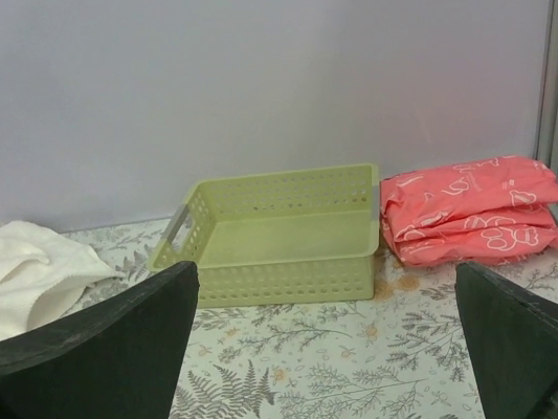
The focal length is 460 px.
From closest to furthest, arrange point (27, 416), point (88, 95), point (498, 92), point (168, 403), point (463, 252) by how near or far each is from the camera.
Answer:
point (27, 416)
point (168, 403)
point (463, 252)
point (498, 92)
point (88, 95)

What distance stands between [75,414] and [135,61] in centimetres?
68.9

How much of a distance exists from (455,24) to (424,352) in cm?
45.2

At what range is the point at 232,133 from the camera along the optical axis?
2.462 ft

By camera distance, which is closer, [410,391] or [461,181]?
[410,391]

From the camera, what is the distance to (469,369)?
1.472ft

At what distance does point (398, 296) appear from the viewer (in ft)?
1.815

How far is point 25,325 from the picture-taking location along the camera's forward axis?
0.650 meters

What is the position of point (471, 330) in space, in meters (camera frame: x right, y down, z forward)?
(0.057, 0.036, 0.128)

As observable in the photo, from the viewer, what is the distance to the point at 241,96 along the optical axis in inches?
28.07

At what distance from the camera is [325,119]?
0.722 metres

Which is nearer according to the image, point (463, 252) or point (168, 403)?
point (168, 403)

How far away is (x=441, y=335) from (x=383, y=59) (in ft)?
1.317

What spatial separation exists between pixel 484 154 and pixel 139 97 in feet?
1.847

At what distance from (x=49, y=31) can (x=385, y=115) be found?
50.7 cm

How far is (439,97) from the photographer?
0.683 m

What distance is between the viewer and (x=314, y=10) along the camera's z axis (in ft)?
2.076

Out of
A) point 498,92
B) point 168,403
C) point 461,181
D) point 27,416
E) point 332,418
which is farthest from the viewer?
point 498,92

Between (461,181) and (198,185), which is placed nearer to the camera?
(461,181)

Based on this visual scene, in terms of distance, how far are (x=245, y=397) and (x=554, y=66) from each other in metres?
0.616

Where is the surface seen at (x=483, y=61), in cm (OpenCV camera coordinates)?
(30.3, -22.0, 64.6)

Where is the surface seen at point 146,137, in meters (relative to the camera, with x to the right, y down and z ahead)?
(-0.215, -0.117, 0.771)

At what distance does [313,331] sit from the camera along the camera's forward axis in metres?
0.543
